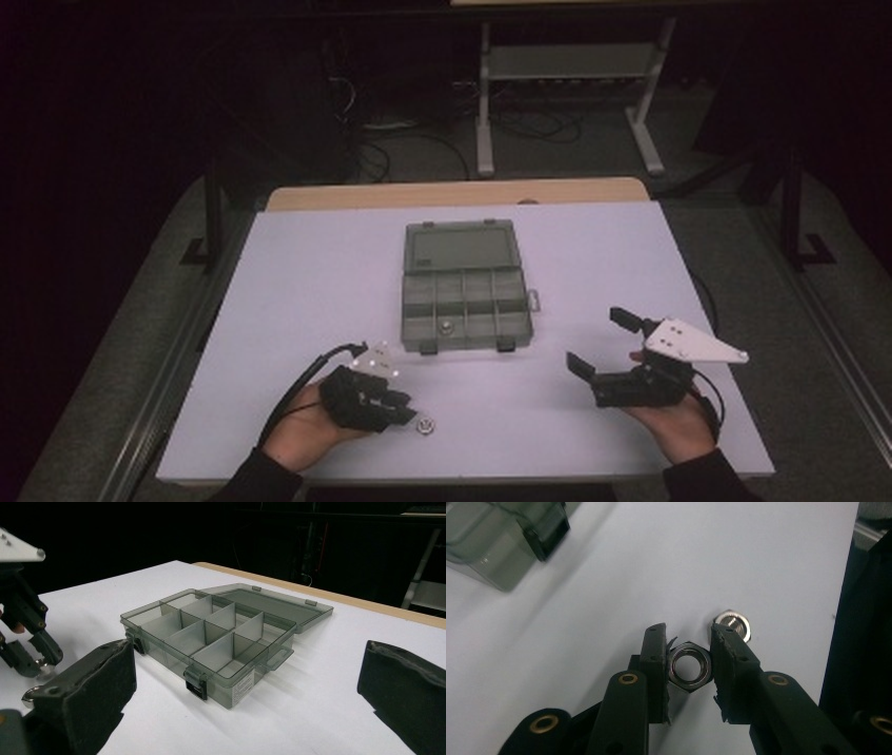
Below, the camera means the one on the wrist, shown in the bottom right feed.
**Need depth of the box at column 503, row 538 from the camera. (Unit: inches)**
Roughly 4.0in from the viewpoint.

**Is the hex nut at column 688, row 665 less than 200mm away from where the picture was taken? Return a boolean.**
True

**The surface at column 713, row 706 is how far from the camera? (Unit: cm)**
12.4cm, roughly.

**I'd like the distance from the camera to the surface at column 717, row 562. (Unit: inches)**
I'd estimate 6.0in.

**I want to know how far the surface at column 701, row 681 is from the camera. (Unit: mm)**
98mm or so.

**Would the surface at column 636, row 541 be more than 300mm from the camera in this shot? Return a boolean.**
False

